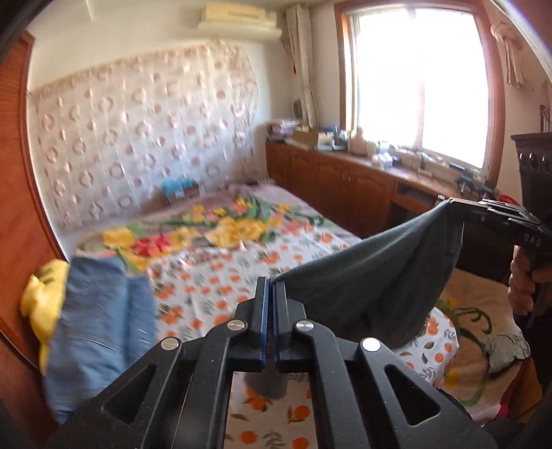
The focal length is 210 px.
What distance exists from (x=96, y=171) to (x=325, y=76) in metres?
2.31

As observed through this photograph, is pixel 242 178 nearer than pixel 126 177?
No

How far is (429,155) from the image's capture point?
1.24m

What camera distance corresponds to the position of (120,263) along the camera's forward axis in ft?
1.06

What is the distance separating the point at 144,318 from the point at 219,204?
1.10m

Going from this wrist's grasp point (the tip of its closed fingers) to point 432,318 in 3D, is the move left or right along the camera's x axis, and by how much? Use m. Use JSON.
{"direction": "right", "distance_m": 0.317}

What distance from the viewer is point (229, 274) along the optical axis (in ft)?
1.43

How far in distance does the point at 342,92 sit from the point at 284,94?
0.73 meters

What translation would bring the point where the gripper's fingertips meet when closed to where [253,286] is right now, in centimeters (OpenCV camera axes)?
(-3.4, 7.1, 27.8)

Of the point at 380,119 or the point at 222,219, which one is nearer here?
the point at 222,219

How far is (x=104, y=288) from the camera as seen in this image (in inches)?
10.40

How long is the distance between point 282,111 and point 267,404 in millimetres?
2474

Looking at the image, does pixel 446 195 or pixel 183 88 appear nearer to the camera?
pixel 446 195

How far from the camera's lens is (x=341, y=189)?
157.5 centimetres

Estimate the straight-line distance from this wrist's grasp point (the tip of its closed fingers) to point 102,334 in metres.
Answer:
0.26

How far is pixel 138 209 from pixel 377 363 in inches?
84.02

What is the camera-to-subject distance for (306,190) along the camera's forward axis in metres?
1.92

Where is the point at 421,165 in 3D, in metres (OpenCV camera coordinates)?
(1.088, -0.480, 1.204)

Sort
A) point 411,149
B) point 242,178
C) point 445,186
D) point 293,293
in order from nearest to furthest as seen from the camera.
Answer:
point 293,293, point 445,186, point 411,149, point 242,178

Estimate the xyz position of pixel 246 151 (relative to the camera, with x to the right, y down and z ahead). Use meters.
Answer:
(-0.254, -0.837, 2.096)

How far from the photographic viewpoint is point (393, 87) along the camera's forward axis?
4.021 ft

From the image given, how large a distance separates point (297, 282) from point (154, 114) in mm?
1995

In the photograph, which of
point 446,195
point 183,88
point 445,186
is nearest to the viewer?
point 446,195

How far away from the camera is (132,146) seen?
147.1 cm

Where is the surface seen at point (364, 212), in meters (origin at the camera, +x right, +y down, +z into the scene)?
(0.689, -0.143, 1.453)

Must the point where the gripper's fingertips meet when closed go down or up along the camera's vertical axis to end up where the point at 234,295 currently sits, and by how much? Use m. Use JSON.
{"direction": "down", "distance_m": 0.085}

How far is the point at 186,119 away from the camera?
5.396 ft
